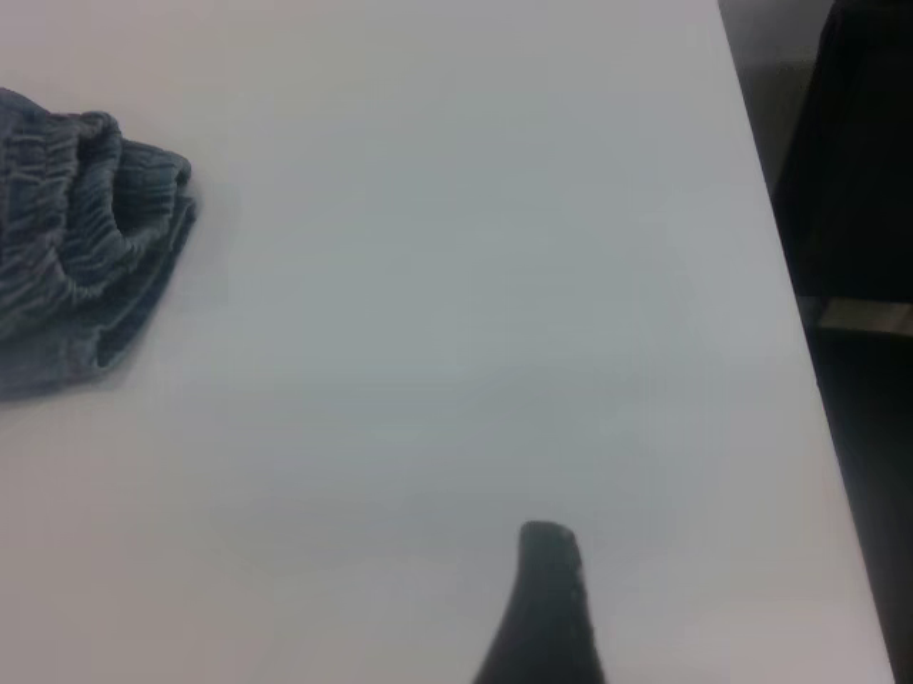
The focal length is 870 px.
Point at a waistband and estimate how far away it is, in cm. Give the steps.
Position in the image: (70, 214)
Opposite edges: (98, 111), (98, 378)
Size in the image = 378 - 111 = 267 px
Real size ≈ 14.5 cm
Distance = focal length · real size / size in the image = 870 · 14.5 / 267 = 47.2 cm
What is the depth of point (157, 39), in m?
0.61
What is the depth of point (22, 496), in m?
0.43
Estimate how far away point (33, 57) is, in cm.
60.3
